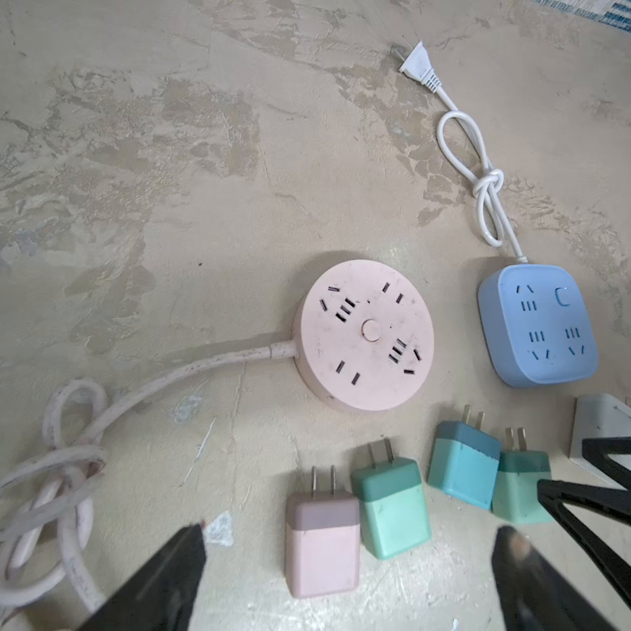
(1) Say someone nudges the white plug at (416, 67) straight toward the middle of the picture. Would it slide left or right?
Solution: Left
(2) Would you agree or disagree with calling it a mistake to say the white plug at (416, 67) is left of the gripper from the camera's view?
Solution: Agree
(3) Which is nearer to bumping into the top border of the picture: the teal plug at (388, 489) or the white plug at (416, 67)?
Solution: The white plug
